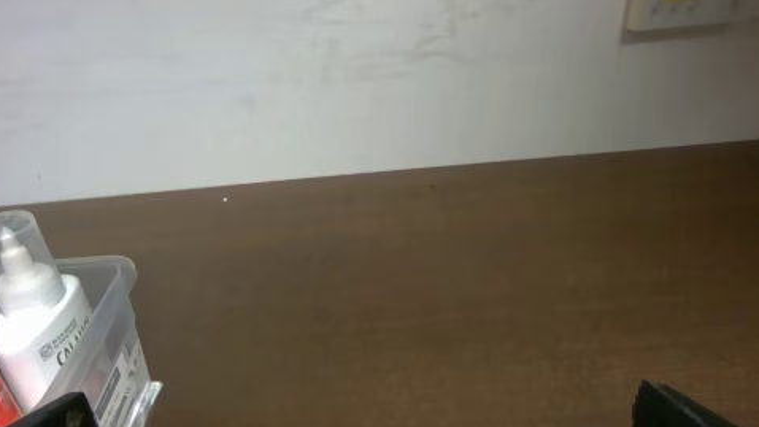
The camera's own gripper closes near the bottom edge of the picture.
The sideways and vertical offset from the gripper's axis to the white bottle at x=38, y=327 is 14.6 centimetres left and 7.2 centimetres down.
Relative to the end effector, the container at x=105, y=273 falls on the left.
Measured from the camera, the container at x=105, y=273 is 28.8 centimetres away.
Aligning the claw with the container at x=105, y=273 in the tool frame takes 13.5 centimetres left and 7.0 centimetres down.
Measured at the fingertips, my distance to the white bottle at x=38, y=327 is 20.9 centimetres.
